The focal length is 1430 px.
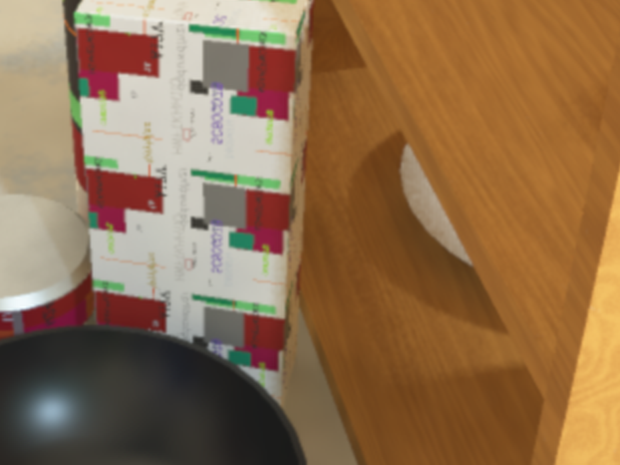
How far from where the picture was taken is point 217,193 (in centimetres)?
55.8

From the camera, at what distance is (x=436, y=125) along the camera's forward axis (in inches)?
18.51

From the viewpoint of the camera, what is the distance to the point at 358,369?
0.637 meters

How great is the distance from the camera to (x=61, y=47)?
861 millimetres

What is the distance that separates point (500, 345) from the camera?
654 millimetres

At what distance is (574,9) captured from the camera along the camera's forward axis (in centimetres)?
53.0

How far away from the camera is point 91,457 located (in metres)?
0.593

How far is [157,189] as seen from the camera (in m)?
0.562
